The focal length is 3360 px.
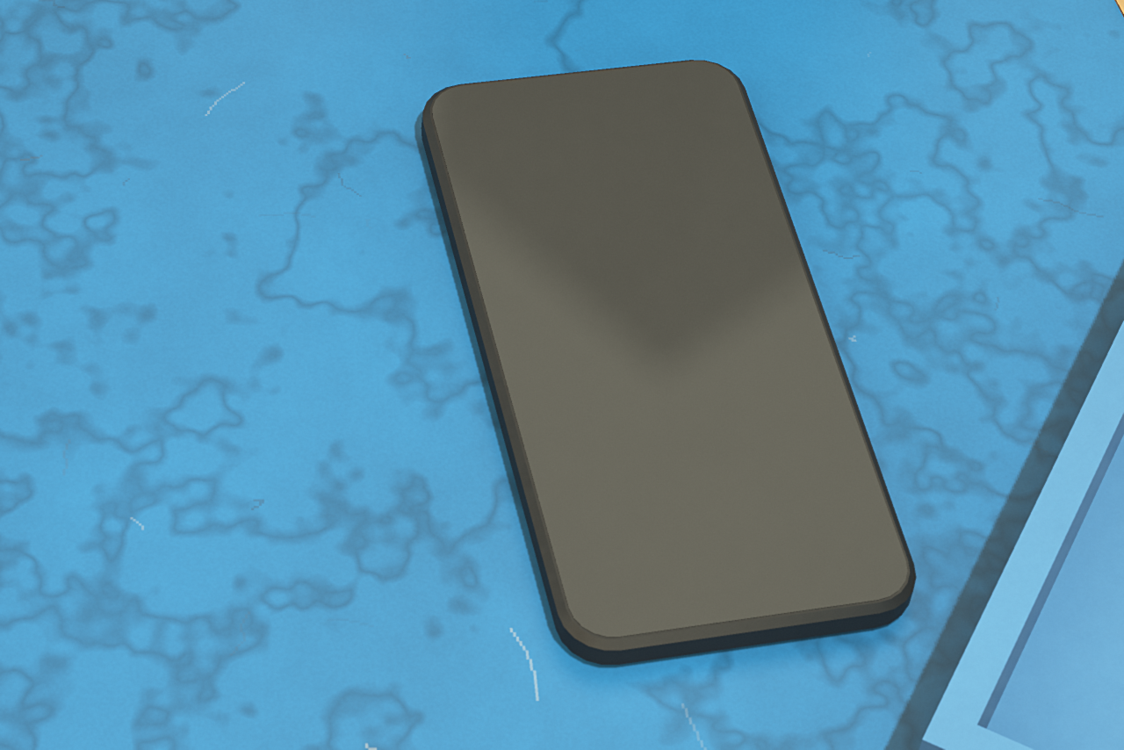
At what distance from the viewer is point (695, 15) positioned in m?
0.76

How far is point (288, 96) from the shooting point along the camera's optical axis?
731mm

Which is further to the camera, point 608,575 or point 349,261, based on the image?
point 349,261

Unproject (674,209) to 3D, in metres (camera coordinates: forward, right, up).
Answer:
(0.709, 0.024, 0.035)

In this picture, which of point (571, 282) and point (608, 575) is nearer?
point (608, 575)

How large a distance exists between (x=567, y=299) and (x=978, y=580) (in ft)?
0.33

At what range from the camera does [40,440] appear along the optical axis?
0.67 m

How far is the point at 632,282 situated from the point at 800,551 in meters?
0.07

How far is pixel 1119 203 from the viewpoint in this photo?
2.405 feet

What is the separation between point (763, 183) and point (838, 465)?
7.5 cm

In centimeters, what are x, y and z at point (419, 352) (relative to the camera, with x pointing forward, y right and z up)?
(68.9, -2.9, 0.5)

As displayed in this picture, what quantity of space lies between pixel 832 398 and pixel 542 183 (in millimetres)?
80

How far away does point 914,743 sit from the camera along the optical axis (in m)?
0.64

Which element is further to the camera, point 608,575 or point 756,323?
point 756,323

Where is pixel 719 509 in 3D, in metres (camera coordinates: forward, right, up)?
(0.661, 0.031, -0.026)

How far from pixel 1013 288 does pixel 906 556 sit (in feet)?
0.27

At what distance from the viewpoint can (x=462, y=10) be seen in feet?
2.47

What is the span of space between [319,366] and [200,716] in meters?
0.09

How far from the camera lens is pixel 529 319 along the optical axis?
2.254ft

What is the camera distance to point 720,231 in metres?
0.71

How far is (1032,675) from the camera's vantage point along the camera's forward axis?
2.128 ft
